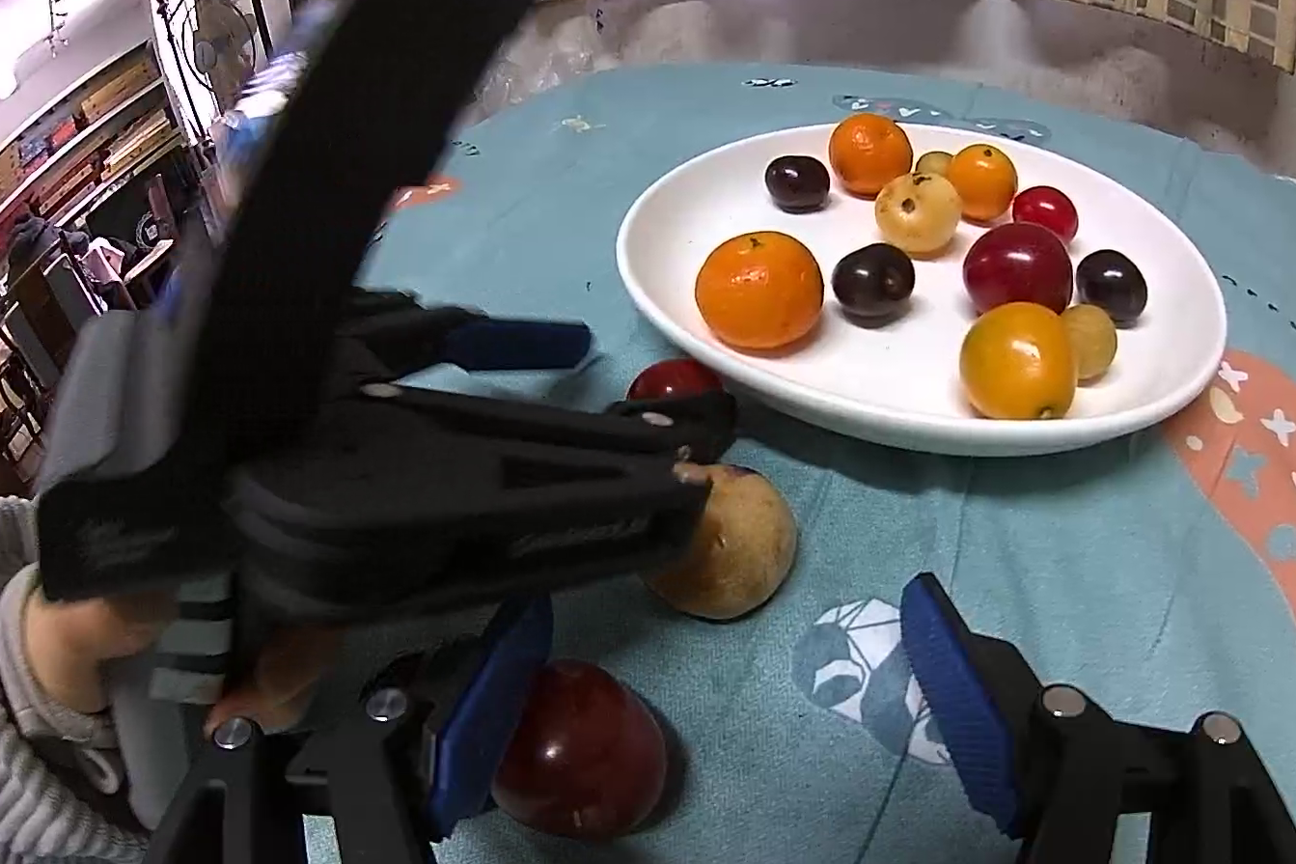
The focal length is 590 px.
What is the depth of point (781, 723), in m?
0.125
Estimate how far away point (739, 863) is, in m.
0.103
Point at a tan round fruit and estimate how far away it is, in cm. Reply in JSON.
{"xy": [738, 560], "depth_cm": 13.3}
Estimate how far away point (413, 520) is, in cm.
7.4
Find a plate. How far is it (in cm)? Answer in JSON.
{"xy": [889, 386], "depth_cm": 19.2}
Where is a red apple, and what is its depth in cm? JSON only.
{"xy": [1017, 260], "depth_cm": 18.5}
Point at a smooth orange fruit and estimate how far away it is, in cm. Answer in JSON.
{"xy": [760, 281], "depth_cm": 19.0}
